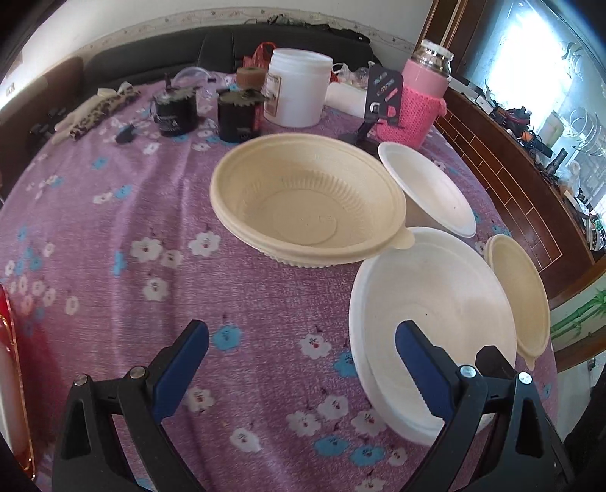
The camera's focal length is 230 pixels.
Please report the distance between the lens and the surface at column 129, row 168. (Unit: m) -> 0.203 m
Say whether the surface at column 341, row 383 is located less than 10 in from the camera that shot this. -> yep
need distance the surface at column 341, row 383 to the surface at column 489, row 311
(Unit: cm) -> 13.6 cm
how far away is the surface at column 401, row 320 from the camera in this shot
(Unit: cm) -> 16.7 cm
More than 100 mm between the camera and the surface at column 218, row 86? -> yep
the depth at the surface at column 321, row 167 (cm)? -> 21.4 cm
